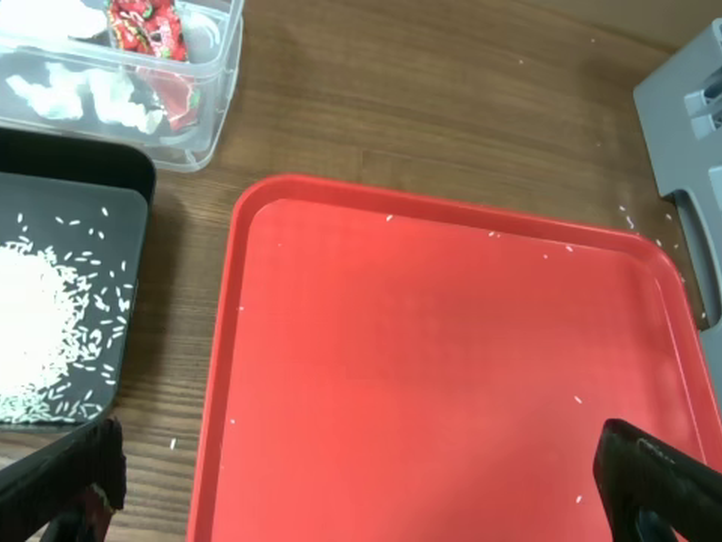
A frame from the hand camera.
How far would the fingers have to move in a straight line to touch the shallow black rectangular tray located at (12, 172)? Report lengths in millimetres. roughly 356 mm
